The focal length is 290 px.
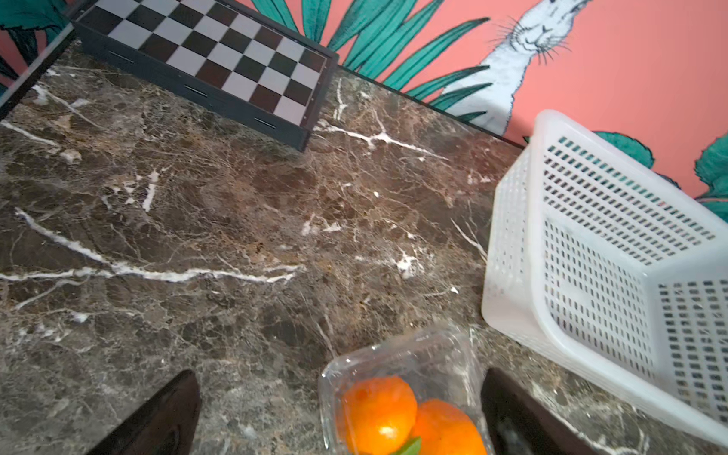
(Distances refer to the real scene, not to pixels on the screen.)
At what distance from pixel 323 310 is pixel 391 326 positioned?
0.072 m

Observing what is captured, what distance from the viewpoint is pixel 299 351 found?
25.3cm

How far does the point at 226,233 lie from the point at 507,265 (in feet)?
0.920

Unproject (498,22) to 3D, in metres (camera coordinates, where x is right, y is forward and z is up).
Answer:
(0.171, 0.385, 0.248)

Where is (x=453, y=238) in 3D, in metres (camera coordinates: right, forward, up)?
(0.107, 0.369, -0.013)

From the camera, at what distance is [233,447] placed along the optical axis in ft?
0.692

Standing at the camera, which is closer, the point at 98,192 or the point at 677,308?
the point at 98,192

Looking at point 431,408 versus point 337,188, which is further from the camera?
point 337,188

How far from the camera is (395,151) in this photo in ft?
1.269

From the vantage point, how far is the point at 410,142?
0.403 metres

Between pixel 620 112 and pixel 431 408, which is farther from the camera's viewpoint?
pixel 620 112

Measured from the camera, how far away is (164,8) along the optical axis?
0.913 ft

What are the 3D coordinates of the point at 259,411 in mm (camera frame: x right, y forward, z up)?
(-84, 225, -136)

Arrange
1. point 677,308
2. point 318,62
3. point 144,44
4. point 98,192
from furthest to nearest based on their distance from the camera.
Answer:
point 677,308 → point 318,62 → point 144,44 → point 98,192

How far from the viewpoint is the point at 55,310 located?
19.4 cm

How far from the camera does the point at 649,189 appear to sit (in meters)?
0.409

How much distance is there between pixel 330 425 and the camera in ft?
0.766

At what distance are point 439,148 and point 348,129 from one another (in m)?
0.138

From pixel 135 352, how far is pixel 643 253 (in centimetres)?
65.7

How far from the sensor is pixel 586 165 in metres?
0.397

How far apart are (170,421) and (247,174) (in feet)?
0.815

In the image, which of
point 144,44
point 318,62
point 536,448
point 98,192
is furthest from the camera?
point 318,62

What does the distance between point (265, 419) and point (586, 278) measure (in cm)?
45.2
